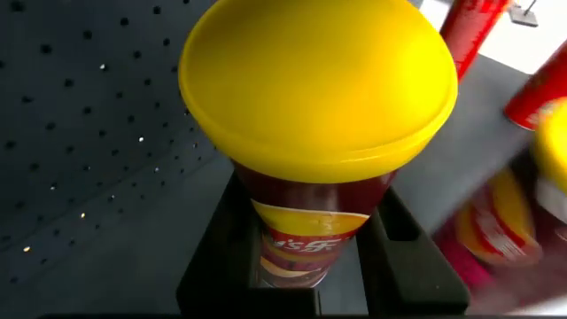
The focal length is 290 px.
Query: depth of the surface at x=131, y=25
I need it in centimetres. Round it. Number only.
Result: 22
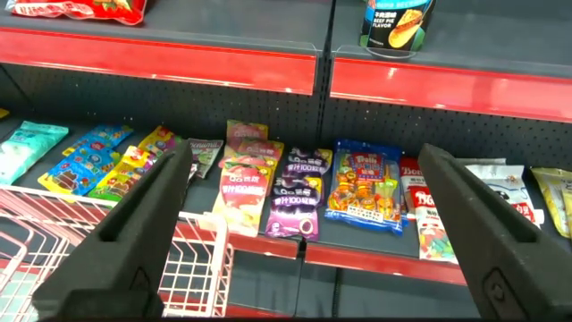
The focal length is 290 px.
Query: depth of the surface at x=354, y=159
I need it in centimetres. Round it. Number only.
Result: 69
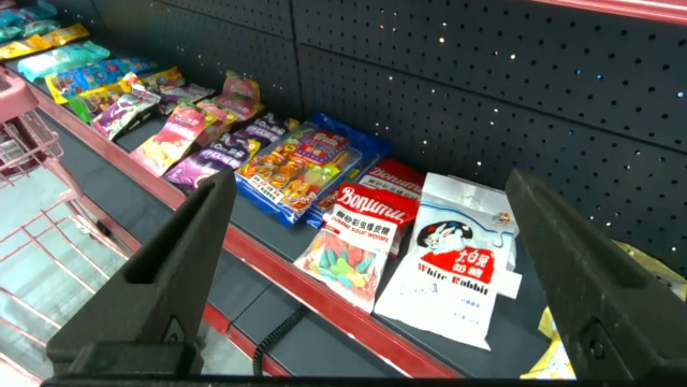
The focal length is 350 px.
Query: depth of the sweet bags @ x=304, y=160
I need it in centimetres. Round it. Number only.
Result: 61
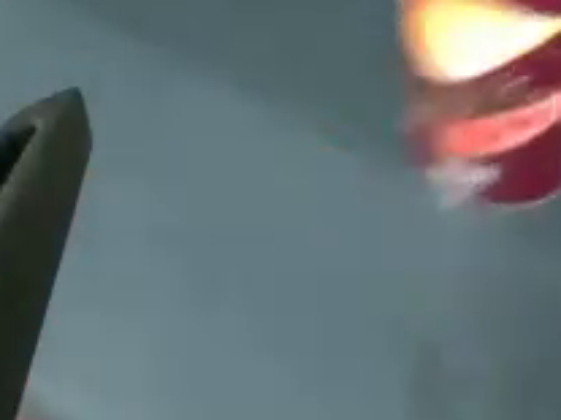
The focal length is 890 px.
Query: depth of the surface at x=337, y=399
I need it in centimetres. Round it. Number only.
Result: 28
